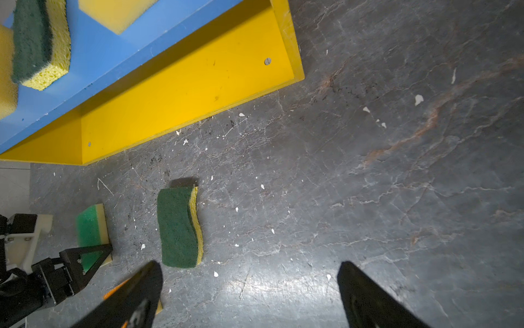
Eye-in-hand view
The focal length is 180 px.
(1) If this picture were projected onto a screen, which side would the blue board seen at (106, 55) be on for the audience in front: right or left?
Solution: left
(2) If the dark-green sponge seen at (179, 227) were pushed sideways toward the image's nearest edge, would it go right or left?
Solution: left
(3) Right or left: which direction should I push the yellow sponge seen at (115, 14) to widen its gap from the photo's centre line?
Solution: left
